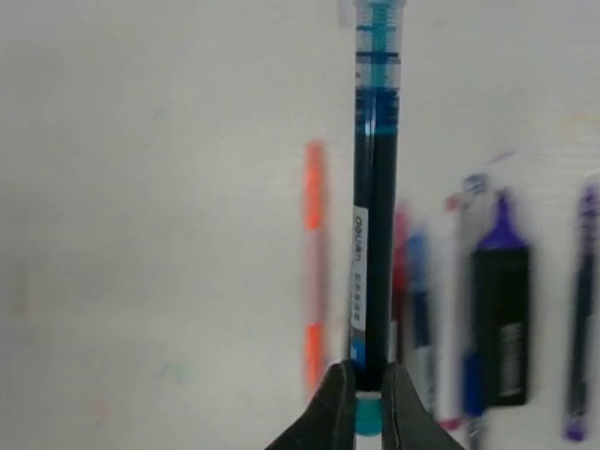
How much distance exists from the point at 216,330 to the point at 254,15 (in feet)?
0.564

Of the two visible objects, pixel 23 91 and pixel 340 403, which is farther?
pixel 23 91

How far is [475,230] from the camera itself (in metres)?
0.268

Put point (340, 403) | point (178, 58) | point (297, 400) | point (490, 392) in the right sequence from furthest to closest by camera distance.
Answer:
point (178, 58)
point (297, 400)
point (490, 392)
point (340, 403)

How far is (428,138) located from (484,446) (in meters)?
0.151

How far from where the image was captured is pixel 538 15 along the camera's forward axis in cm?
26.1

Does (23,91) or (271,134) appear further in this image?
(23,91)

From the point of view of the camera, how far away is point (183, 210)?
341 millimetres

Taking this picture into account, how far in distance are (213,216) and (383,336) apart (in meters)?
0.212

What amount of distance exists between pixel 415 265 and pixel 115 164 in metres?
0.191

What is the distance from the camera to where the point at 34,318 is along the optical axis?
38.7cm

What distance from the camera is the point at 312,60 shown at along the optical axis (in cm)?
30.9

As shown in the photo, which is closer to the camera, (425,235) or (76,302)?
(425,235)

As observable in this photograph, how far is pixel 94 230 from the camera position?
36.7 centimetres

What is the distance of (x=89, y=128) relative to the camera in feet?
1.212

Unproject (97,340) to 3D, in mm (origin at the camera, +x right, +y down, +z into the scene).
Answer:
(-121, 71, 366)

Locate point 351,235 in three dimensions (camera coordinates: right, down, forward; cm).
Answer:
(2.7, 0.6, 29.8)

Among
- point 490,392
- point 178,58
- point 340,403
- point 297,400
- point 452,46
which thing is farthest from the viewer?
point 178,58

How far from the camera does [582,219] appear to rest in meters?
0.250

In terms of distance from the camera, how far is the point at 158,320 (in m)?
0.347

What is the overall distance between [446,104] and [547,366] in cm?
13.3

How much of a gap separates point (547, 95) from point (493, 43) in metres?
0.036

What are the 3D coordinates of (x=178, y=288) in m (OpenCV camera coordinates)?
(-0.068, 0.037, 0.341)
